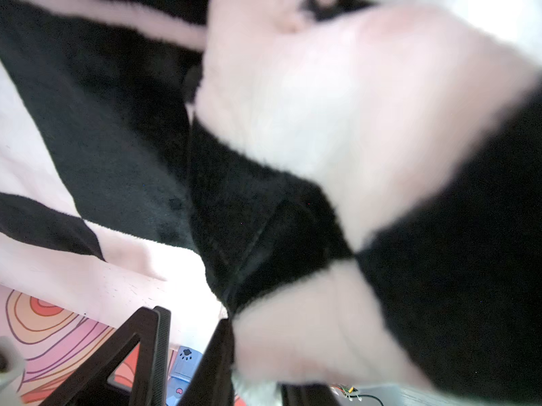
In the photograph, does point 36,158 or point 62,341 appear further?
point 62,341

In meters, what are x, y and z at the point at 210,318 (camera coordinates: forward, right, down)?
(0.326, -0.087, 0.155)

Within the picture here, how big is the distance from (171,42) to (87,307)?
600mm

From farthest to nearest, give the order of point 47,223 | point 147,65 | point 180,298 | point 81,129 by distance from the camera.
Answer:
point 180,298
point 47,223
point 81,129
point 147,65

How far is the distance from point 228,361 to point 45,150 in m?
0.160

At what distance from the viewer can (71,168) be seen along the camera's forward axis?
0.143m

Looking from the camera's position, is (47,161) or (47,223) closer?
(47,161)

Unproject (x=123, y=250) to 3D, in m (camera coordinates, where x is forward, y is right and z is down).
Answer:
(0.221, -0.145, 0.044)

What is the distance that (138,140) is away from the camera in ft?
0.351

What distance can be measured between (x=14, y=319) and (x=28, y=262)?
352 millimetres

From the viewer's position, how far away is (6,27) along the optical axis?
0.290 ft

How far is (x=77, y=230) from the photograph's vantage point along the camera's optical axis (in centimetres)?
20.1

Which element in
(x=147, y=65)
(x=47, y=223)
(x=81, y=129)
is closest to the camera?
(x=147, y=65)

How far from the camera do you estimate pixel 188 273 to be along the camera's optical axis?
0.768 feet

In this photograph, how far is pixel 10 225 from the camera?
0.213 meters

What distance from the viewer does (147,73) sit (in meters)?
0.089

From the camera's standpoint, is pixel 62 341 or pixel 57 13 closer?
pixel 57 13

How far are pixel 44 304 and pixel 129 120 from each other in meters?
0.778

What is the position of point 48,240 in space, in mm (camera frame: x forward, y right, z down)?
(220, -220, 35)

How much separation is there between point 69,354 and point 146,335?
0.630 metres

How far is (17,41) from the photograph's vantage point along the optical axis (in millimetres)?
92

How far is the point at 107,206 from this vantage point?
0.539 feet

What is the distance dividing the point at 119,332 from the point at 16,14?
0.542ft
